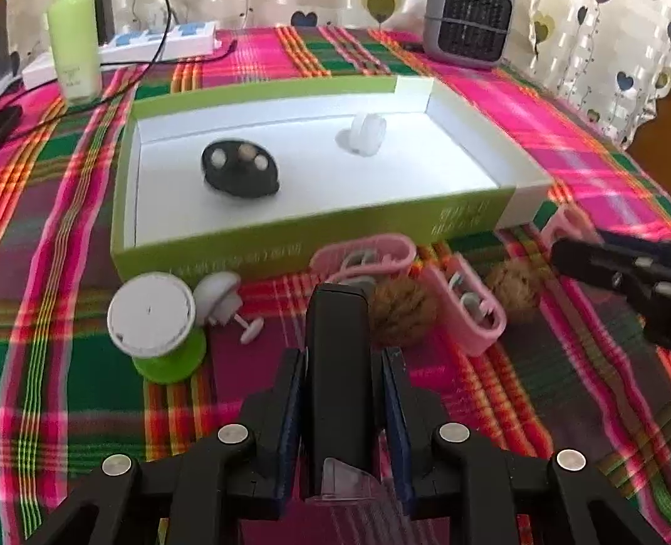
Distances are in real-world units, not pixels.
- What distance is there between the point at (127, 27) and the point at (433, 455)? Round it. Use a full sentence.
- A straight line from the point at (127, 27) to the point at (433, 455) would be 0.66 m long.
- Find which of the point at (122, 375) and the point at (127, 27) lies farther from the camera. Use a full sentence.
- As for the point at (122, 375) and the point at (127, 27), the farther away is the point at (127, 27).
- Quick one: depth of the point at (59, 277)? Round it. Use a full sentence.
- The distance between the lens and the point at (59, 277) is 0.16 m.
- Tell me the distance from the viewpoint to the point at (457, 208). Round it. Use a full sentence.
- The point at (457, 208) appears at a camera distance of 0.19 m.
